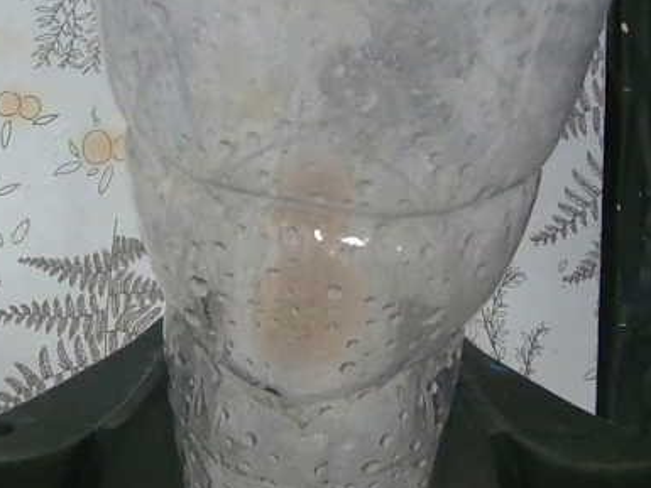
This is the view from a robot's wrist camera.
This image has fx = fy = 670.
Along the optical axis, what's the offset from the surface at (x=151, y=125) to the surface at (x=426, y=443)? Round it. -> About 3 cm.
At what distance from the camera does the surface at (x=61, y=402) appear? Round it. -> Somewhere near 8 cm.
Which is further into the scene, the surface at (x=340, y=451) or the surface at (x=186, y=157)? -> The surface at (x=340, y=451) is farther.
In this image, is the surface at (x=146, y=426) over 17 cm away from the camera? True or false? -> false
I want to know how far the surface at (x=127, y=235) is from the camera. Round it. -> It's 24 cm away.
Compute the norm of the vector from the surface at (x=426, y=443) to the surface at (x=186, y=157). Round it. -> Just about 5 cm.
